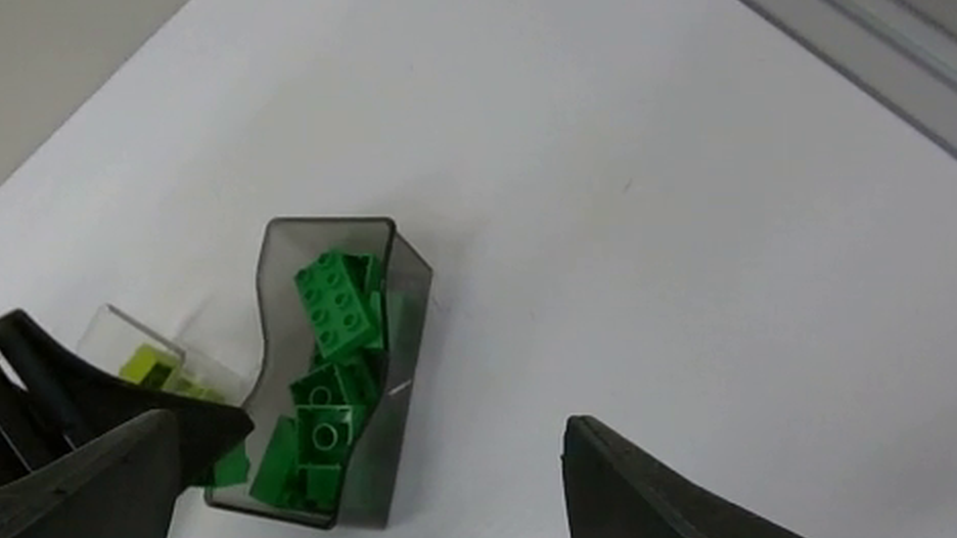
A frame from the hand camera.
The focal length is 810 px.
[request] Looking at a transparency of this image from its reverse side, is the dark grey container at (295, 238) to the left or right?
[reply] Right.
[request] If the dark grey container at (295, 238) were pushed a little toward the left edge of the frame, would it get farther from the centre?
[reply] Yes.
